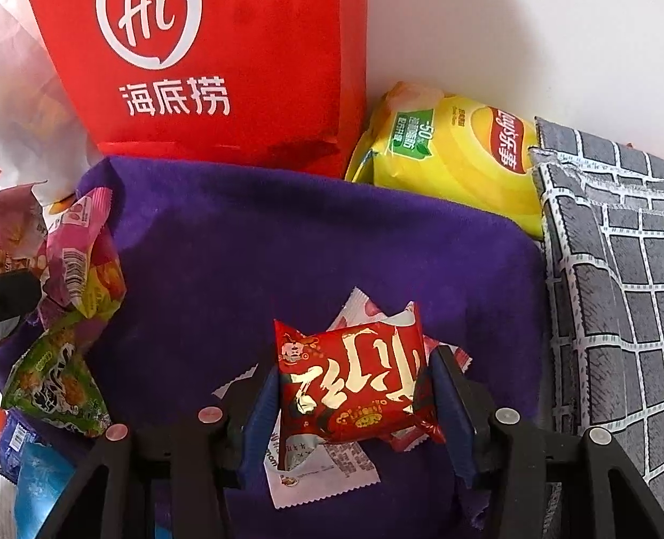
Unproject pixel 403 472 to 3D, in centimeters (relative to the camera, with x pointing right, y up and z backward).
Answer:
(3.4, -10.1, -13.8)

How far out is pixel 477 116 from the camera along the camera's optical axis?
210mm

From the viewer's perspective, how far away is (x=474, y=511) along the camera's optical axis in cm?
10.4

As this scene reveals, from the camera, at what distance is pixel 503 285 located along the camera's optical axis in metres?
0.164

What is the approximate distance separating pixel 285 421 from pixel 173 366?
0.107 meters

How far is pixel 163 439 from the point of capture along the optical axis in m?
0.072

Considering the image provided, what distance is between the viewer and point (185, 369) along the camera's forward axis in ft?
0.562

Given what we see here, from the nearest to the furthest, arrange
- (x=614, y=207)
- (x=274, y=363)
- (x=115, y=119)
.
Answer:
(x=274, y=363) < (x=614, y=207) < (x=115, y=119)

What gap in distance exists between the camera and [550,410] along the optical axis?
14.9 centimetres

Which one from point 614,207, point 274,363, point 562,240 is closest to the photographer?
point 274,363

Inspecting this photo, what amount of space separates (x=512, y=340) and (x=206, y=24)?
8.86 inches

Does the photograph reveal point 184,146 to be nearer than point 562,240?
No

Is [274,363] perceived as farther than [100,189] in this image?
No

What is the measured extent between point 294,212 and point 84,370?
0.551 ft

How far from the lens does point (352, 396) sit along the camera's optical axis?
0.096 metres

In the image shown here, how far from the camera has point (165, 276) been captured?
203mm

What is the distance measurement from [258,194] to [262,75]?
0.082m

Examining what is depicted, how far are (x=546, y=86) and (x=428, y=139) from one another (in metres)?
0.137

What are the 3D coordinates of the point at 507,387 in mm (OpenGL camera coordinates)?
(84, -58, -135)

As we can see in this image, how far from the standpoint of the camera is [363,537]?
0.401 feet

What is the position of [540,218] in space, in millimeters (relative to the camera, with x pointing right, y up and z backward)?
(143, 36, -192)

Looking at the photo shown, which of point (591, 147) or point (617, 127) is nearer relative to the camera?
point (591, 147)

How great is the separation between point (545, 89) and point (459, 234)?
172 millimetres
